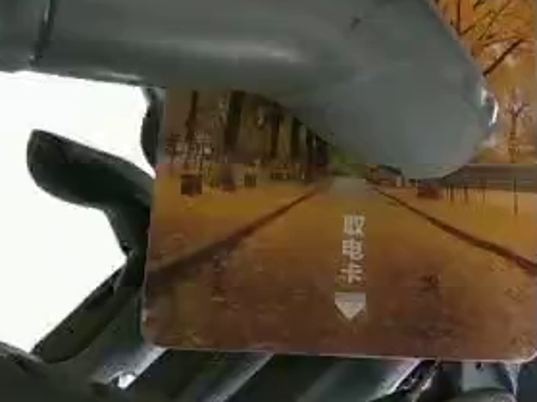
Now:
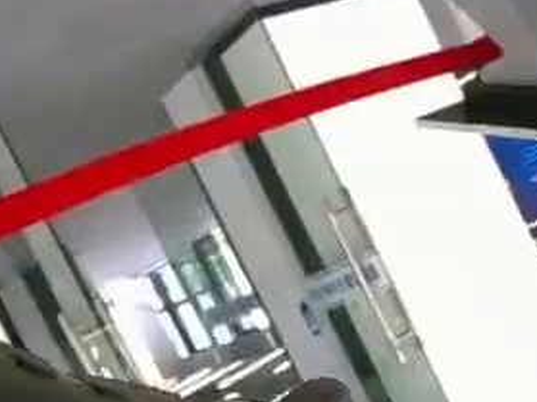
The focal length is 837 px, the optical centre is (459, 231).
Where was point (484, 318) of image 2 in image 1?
out of view
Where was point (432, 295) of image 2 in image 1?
out of view
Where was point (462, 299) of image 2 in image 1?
out of view
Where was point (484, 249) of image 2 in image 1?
out of view
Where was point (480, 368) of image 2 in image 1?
out of view
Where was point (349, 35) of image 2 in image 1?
out of view
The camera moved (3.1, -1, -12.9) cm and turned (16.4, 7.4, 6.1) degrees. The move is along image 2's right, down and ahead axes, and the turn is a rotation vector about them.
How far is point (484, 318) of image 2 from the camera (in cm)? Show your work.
Same point in image 1: out of view, so can't triangulate
Depth by eye ~ 369.6 cm
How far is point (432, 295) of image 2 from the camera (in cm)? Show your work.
Same point in image 1: out of view, so can't triangulate
Depth by eye ~ 354.6 cm
